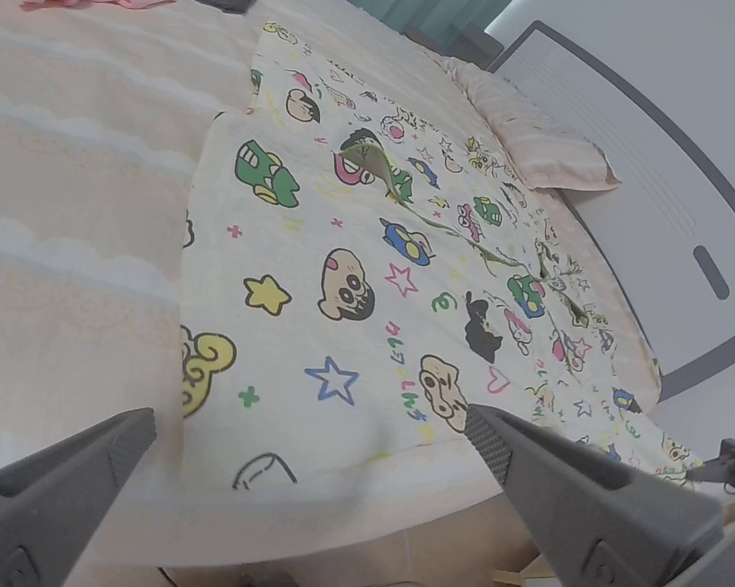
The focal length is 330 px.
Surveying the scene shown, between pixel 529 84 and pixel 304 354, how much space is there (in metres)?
1.54

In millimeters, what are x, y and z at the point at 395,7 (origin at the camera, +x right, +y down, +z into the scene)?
(196, -1386, 1289)

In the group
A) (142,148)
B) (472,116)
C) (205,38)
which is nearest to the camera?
(142,148)

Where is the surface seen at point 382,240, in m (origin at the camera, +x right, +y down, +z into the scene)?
(0.011, -0.036, 0.230)

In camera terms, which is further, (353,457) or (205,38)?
(205,38)

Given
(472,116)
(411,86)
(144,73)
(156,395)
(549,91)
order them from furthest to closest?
(549,91) > (472,116) > (411,86) > (144,73) > (156,395)

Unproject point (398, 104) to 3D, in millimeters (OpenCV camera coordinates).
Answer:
(54, -285, 459)

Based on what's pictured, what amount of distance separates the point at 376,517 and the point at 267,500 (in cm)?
6.4

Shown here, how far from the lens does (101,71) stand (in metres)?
0.14

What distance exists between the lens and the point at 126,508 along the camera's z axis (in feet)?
0.28

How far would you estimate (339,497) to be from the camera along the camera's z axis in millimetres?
137

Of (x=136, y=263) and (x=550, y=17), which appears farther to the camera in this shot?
(x=550, y=17)

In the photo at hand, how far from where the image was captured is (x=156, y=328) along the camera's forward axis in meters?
0.11

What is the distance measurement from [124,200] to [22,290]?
6.3cm

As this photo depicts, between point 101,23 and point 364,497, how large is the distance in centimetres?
38.3

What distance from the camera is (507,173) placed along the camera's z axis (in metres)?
0.61

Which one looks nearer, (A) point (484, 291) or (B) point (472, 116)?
(A) point (484, 291)

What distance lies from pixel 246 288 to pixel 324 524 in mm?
115

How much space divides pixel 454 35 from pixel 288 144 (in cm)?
191.4

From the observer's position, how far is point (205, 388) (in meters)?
0.12

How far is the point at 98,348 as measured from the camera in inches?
3.73

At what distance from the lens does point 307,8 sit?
1.701 feet

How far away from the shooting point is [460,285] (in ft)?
0.86
